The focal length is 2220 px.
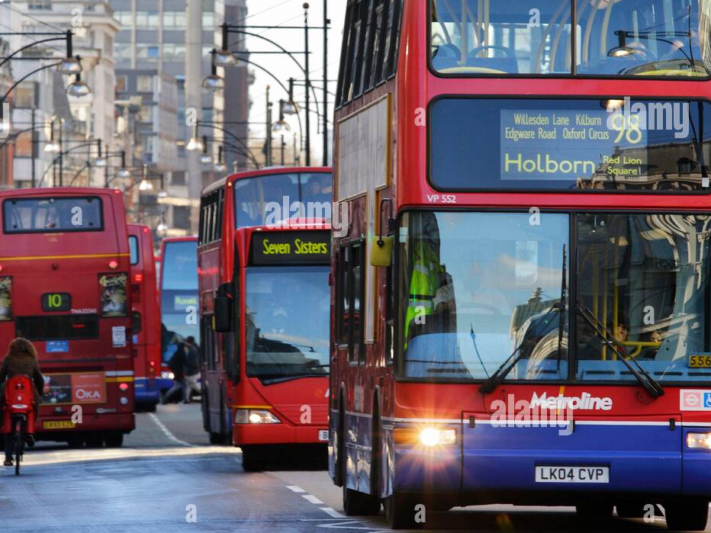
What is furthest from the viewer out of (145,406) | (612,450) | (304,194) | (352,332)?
(145,406)

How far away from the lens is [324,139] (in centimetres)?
4898

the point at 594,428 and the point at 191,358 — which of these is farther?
the point at 191,358

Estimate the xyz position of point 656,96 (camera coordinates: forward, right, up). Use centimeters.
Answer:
(1609, 217, 123)

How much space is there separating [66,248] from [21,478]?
9679 millimetres

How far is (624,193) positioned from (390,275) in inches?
71.6

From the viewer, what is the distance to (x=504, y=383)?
15.8 m

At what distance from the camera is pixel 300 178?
3314cm

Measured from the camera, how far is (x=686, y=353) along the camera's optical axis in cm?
1594

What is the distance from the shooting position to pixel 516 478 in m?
15.8

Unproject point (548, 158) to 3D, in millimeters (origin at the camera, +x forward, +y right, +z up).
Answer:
(15991, 1389, 778)

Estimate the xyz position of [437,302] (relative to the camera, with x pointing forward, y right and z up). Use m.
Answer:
(15.87, 0.59, -0.26)

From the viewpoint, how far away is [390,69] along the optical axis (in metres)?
16.7

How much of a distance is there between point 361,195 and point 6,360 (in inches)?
490

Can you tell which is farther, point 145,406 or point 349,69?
point 145,406

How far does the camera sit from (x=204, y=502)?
2110 centimetres

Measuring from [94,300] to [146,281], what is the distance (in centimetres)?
661

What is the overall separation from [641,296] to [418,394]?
1.74m

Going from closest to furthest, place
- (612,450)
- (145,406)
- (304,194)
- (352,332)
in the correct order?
(612,450) < (352,332) < (304,194) < (145,406)

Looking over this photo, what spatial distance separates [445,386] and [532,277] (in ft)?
3.28

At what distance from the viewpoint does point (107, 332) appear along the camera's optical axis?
37518 millimetres

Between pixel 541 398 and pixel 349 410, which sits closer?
pixel 541 398

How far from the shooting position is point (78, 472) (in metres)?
29.3
